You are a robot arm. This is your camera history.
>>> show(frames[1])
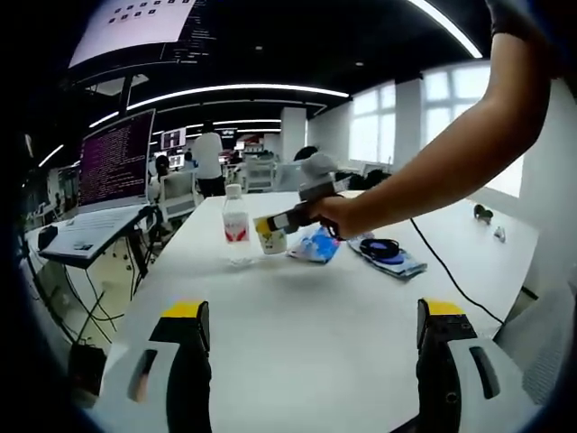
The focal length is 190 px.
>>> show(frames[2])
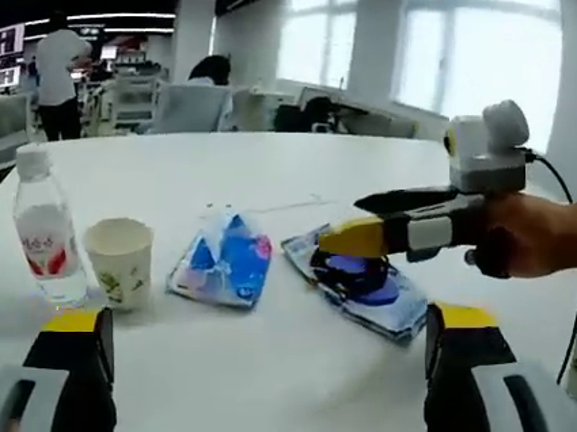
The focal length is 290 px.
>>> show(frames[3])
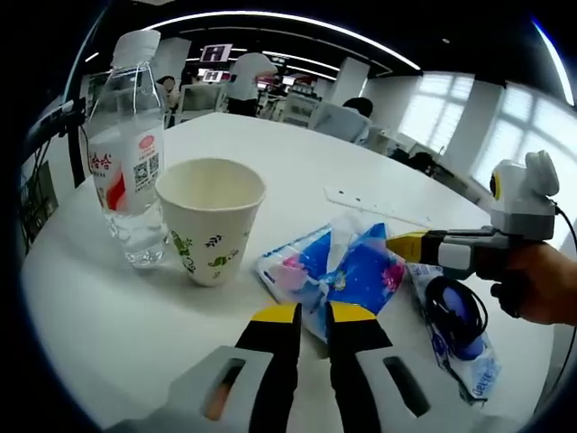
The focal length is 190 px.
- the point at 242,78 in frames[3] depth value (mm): 1799
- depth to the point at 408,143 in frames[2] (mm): 1420
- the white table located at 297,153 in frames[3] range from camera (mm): 446
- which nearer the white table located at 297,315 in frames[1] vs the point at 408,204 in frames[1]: point at 408,204 in frames[1]
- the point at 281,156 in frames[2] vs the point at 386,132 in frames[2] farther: point at 386,132 in frames[2]
